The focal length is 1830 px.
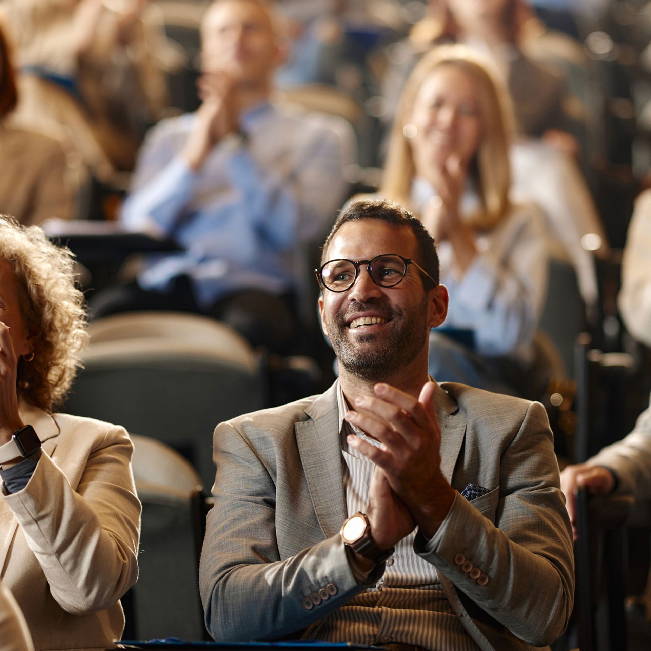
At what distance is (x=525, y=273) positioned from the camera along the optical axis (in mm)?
4383

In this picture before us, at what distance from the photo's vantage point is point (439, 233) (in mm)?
4266

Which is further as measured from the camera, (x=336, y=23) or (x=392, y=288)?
(x=336, y=23)

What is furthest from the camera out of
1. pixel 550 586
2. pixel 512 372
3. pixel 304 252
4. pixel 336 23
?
pixel 336 23

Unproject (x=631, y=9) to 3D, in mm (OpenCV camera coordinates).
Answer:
(1787, -1848, 10695)

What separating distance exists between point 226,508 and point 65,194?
297cm

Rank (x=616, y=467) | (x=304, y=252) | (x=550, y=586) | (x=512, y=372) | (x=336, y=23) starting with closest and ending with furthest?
(x=550, y=586), (x=616, y=467), (x=512, y=372), (x=304, y=252), (x=336, y=23)

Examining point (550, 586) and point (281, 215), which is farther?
point (281, 215)

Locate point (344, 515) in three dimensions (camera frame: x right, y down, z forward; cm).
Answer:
(2, 24, 230)

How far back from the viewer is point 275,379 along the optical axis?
3.92 meters

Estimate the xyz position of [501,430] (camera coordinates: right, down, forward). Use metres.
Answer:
(0.22, 0.13, 2.32)

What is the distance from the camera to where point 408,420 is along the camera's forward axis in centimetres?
196

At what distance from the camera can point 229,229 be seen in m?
5.59

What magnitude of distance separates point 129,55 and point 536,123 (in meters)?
1.62

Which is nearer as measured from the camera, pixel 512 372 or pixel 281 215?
pixel 512 372

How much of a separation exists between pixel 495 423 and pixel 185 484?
985 mm

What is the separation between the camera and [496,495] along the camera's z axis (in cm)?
227

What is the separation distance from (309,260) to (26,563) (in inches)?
113

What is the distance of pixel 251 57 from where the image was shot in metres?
5.77

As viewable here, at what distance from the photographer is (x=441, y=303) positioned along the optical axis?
2516 mm

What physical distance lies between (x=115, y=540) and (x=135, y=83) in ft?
17.0

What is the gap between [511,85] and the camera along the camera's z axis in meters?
6.97

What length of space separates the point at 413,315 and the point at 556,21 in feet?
25.8
